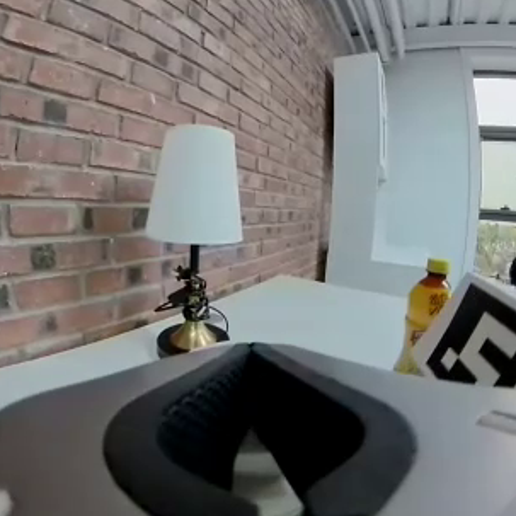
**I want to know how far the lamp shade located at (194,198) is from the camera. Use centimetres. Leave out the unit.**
35.7

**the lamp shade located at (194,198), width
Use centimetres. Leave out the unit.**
12.3

